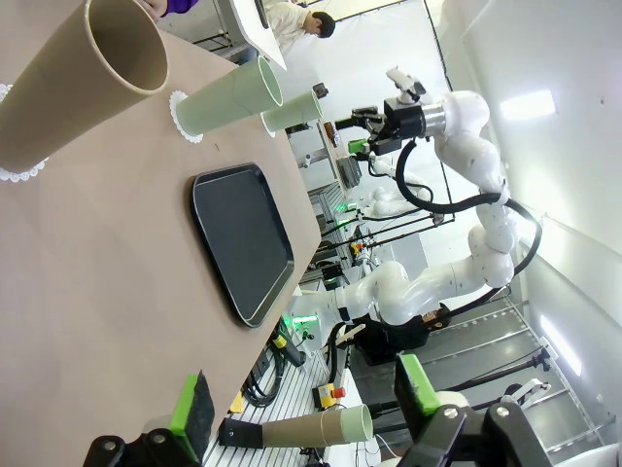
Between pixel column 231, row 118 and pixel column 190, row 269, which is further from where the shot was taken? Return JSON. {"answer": "pixel column 231, row 118"}
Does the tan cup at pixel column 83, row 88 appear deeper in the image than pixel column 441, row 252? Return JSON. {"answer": false}
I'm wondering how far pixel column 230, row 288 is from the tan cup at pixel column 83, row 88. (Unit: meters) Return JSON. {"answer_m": 0.406}
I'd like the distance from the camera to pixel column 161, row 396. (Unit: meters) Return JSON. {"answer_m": 0.317}
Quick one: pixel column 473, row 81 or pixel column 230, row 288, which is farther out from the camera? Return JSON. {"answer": "pixel column 473, row 81"}
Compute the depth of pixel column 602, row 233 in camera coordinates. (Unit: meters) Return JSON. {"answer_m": 2.046}
